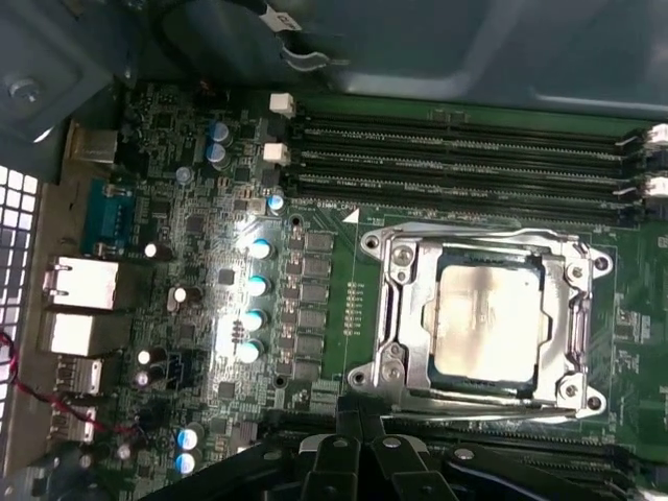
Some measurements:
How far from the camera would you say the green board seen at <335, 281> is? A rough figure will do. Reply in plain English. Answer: The green board seen at <335, 281> sits about 17 centimetres away.
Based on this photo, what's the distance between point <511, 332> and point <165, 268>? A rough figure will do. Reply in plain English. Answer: Roughly 14 centimetres in a straight line.
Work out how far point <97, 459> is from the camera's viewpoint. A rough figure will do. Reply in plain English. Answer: Roughly 17 centimetres from the viewpoint.
